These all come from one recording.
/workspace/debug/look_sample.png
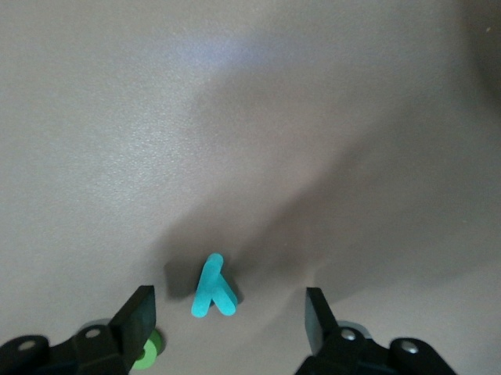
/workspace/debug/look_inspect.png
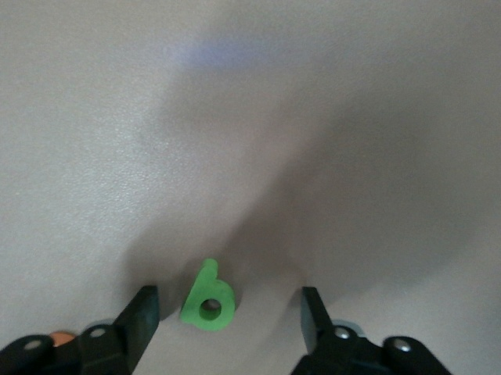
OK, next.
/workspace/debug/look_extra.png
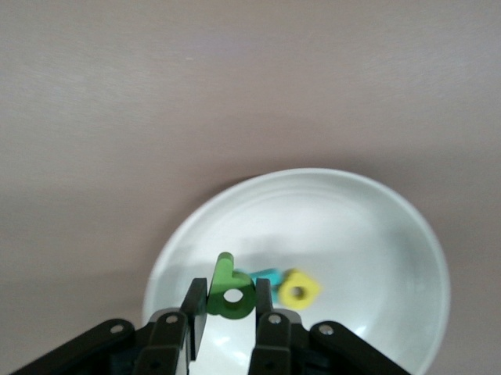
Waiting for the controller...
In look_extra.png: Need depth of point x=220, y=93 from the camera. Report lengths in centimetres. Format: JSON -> {"answer_cm": 19.3}
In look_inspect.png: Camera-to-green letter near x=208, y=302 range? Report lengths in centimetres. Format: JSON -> {"answer_cm": 15.1}
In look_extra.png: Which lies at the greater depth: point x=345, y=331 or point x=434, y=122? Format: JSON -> {"answer": "point x=434, y=122"}
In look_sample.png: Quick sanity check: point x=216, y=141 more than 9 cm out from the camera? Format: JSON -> {"answer": true}
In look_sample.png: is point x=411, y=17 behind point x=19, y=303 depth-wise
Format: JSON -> {"answer": false}
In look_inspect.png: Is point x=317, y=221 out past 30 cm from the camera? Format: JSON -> {"answer": false}
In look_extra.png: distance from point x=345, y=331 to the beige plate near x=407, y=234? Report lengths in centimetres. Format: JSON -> {"answer_cm": 11.7}
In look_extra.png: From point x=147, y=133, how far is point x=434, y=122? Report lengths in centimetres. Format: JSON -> {"answer_cm": 19.3}
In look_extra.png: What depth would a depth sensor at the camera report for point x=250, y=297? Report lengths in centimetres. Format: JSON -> {"answer_cm": 15.0}
